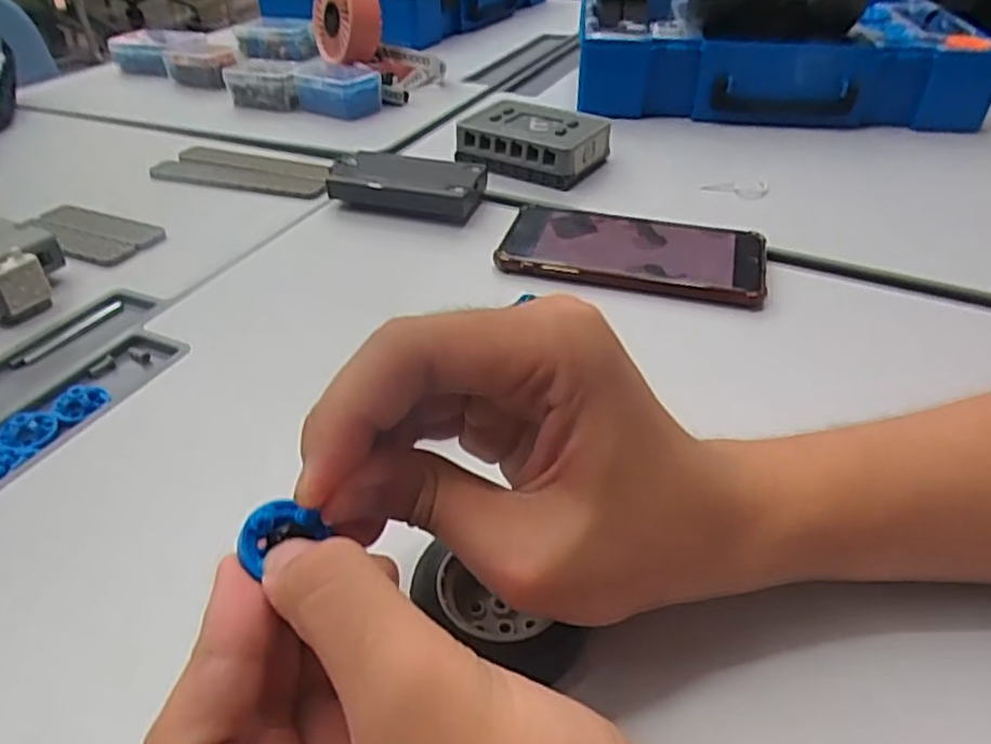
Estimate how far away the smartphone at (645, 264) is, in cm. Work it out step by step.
Edge pixels: (502, 239), (766, 276)
Physical span across the line of sight ≈ 16.5 cm
Span in the image = sqrt((766 - 502)^2 + (276 - 239)^2) = 267 px
Focal length ≈ 710 px
Distance from the camera = focal length * physical span / span in the image = 710 * 16.5 / 267 = 43.9 cm
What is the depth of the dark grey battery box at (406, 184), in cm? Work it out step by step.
Edge pixels: (328, 177), (482, 196)
Physical span across the line of sight ≈ 10.9 cm
Span in the image = sqrt((482 - 328)^2 + (196 - 177)^2) = 155 px
Distance from the camera = focal length * physical span / span in the image = 710 * 10.9 / 155 = 49.9 cm
